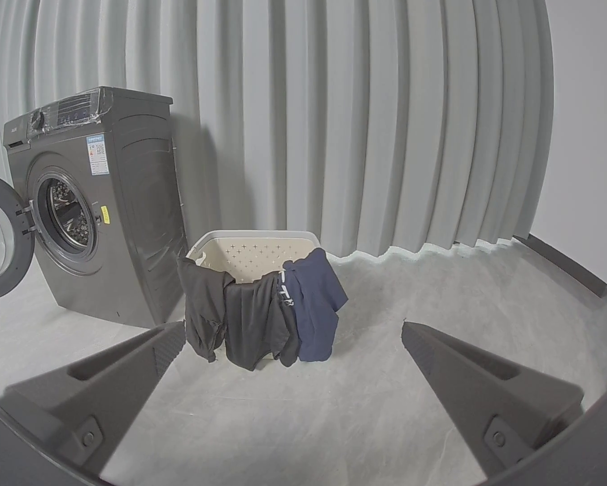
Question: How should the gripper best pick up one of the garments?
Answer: Pinch a loose fold and lift gently.

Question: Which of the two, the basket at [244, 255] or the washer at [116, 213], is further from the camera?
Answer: The basket

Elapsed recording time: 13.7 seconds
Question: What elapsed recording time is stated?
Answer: The stated elapsed recording time is 13.7 seconds.

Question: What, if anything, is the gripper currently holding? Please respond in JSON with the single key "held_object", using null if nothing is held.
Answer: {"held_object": null}

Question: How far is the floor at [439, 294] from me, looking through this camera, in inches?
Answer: 39.7 inches

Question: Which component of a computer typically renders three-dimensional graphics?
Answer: The graphics processing unit (GPU).

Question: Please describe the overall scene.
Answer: A dark grey front-loading washing machine stands on the left with its round door open. Beside it, a light-coloured basket on a pale floor has dark garments draped over its front edge. A pleated, light grey curtain hangs behind them.

